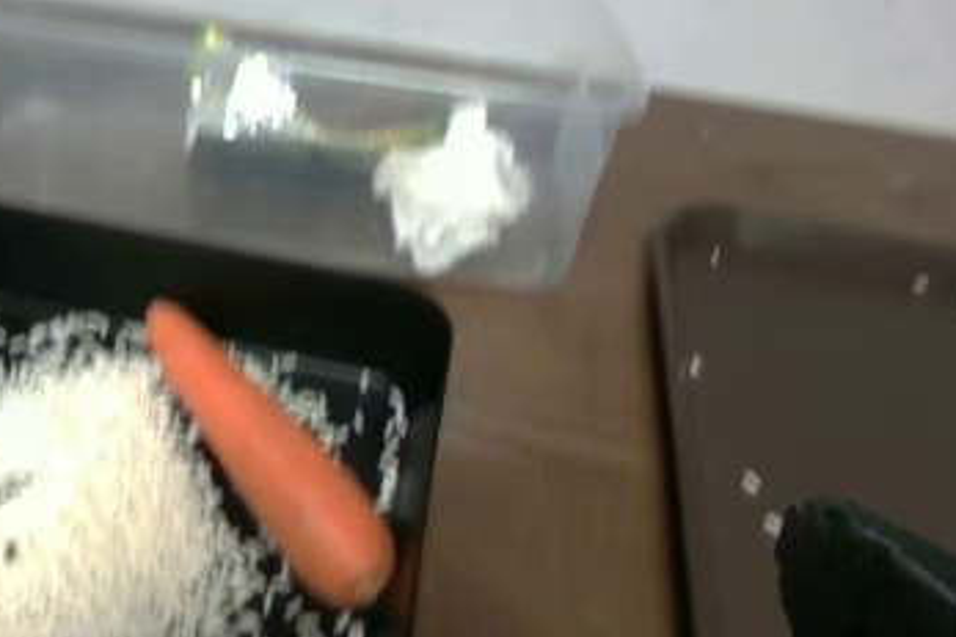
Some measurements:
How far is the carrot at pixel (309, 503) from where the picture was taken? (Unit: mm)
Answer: ~259 millimeters
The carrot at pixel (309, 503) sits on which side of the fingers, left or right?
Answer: Left
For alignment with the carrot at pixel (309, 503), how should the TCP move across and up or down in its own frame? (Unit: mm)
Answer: 15 millimeters to the left, 113 millimeters down
